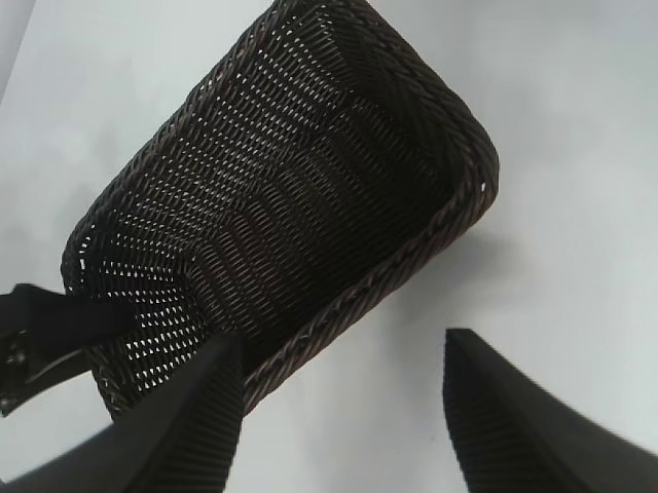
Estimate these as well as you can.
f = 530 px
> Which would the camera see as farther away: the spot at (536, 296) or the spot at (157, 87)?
the spot at (157, 87)
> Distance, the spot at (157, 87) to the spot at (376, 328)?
approx. 31.5cm
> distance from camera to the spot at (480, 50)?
approx. 35.6cm
